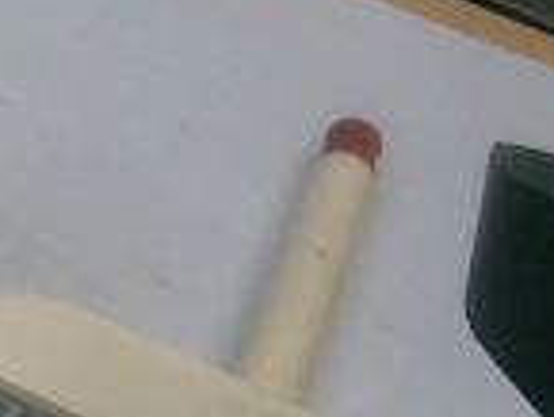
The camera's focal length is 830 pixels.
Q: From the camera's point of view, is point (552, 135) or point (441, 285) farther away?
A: point (552, 135)
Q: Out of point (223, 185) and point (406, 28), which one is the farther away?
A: point (406, 28)
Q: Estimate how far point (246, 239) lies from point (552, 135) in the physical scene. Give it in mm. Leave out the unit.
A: 194
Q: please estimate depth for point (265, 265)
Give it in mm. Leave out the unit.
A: 280
